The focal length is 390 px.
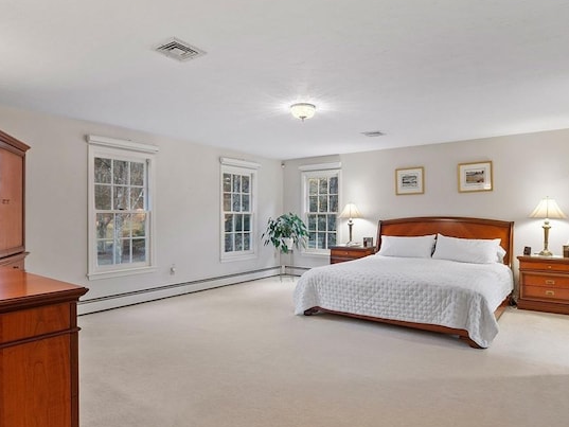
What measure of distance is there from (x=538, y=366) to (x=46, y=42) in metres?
4.35

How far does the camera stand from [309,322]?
4482mm

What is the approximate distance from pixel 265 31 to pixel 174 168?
3.86m

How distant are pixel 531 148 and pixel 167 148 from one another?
5163 millimetres

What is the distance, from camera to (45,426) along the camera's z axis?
4.35 feet

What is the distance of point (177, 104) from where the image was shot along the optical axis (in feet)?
13.5

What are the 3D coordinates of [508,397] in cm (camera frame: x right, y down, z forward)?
(149, 123, 257)

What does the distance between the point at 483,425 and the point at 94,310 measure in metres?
4.45

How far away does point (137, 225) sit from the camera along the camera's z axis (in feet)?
18.3

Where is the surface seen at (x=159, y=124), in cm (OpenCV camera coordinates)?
(-157, -112, 505)

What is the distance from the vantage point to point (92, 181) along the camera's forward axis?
498 centimetres

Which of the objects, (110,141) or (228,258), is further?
(228,258)

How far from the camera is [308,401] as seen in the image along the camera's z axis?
2.60 meters

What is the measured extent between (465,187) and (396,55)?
12.1 ft

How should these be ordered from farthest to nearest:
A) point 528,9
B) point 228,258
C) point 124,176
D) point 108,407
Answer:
point 228,258 → point 124,176 → point 108,407 → point 528,9

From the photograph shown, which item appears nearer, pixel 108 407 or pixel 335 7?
pixel 335 7

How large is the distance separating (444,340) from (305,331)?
54.8 inches

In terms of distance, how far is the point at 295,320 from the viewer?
457 centimetres

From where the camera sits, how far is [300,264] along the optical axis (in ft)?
25.5

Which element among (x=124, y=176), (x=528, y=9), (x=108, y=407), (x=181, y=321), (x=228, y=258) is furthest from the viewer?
(x=228, y=258)

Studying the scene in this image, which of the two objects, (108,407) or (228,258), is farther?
(228,258)

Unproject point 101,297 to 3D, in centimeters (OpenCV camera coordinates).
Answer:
(-229, 105, 508)

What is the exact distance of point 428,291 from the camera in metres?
3.91
